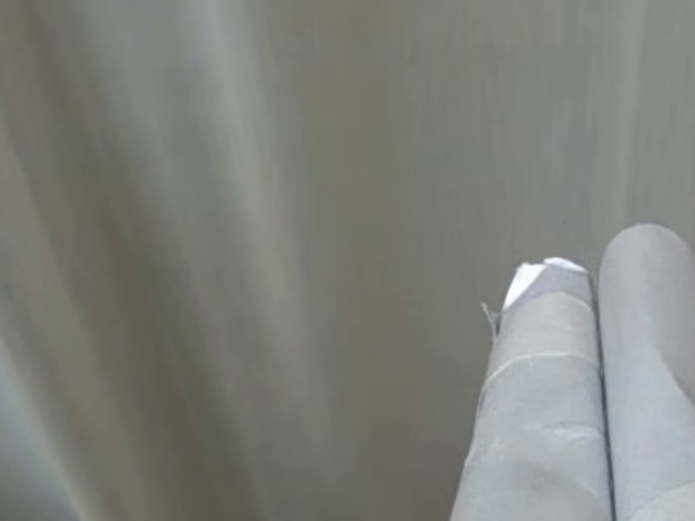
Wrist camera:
In camera coordinates, point (258,61) has a depth of 51 centimetres.
In camera coordinates, the sheer curtains at (124,91) has a depth of 54 centimetres.
The estimated depth of point (277,478) from the camera is 73 centimetres.
Point (473,188) has a depth from the camera of 54 centimetres.
